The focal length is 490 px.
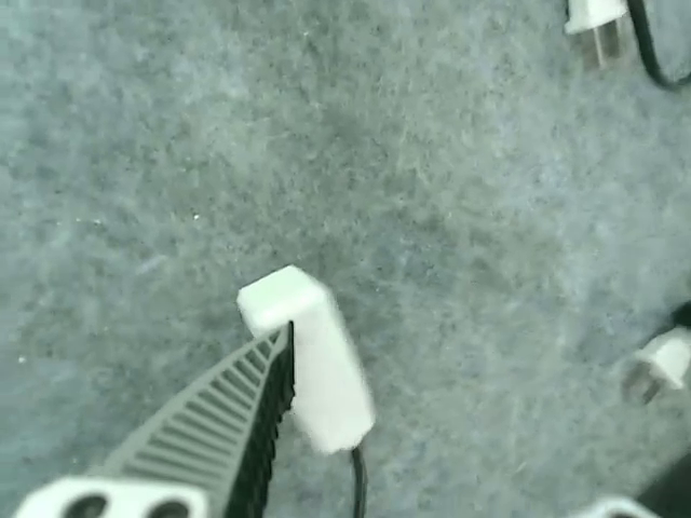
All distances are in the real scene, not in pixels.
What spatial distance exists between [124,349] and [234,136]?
0.065 metres

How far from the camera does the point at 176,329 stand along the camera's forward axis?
0.136m

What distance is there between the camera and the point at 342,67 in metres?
0.149

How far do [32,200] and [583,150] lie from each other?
0.195 m

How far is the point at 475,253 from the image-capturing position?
18.2cm

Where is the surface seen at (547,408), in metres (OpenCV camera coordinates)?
(0.088, 0.065, 0.210)

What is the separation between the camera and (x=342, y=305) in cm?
15.9

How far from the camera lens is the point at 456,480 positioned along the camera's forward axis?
191mm

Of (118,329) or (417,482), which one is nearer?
(118,329)

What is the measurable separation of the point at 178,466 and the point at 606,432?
0.720ft

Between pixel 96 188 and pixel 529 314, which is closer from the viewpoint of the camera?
pixel 96 188

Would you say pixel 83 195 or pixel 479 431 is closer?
pixel 83 195

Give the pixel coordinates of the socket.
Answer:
(306,362)

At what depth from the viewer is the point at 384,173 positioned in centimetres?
16.1

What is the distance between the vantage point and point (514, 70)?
0.593ft

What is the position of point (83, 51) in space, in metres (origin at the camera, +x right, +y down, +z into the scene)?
(-0.063, -0.050, 0.118)

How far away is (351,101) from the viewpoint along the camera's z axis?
0.152 meters

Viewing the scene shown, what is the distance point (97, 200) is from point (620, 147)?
0.205 m
